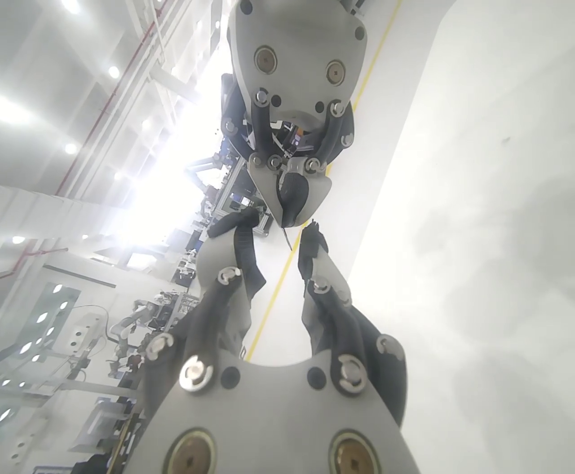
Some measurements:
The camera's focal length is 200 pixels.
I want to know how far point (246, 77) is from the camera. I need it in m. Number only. 0.11
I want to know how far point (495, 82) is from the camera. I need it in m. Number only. 0.30
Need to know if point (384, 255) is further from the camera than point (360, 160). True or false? False.
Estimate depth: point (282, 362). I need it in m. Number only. 1.58
